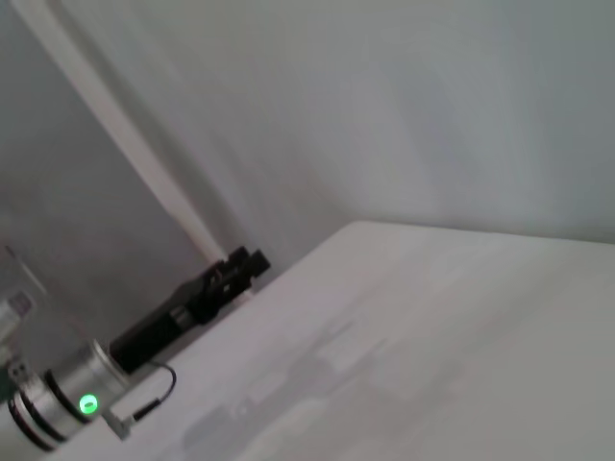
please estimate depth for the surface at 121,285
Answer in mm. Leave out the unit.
2058
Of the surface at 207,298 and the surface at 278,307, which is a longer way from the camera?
surface at 278,307
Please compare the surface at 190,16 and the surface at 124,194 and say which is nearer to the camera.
surface at 190,16
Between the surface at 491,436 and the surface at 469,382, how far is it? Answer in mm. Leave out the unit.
58
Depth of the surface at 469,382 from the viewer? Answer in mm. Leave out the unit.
445
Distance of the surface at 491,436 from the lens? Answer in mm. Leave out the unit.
391
